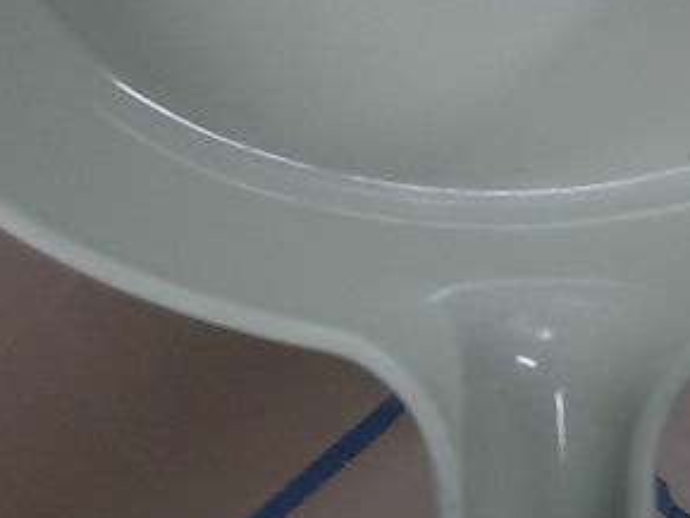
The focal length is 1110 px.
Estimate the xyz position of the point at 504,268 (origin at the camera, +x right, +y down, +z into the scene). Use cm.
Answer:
(2.6, 0.2, 18.2)

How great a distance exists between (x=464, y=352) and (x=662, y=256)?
0.132 feet

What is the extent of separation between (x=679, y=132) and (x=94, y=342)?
297 mm

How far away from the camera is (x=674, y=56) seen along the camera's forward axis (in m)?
0.206

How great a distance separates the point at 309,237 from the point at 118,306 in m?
0.260

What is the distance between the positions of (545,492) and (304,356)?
0.288 metres

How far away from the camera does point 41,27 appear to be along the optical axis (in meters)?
0.207

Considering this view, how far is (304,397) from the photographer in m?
0.443

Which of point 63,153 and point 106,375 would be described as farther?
point 106,375

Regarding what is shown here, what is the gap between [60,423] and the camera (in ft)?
1.514

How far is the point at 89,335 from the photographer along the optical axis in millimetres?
448

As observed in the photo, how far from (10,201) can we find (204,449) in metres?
0.305

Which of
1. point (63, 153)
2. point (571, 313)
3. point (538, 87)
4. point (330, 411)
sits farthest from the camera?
point (330, 411)

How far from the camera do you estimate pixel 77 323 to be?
17.59 inches

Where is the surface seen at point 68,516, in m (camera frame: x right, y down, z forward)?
(-0.114, 0.107, 0.474)

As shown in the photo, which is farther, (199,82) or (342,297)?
(199,82)

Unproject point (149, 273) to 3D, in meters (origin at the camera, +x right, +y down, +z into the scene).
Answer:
(-0.028, 0.002, 0.164)

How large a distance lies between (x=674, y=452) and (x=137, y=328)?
0.218 meters

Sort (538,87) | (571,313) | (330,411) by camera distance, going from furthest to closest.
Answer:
(330,411) → (538,87) → (571,313)

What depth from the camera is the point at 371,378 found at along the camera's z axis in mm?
436

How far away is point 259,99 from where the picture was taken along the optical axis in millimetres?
214

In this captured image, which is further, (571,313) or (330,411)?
(330,411)

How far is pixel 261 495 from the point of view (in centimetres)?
45.9
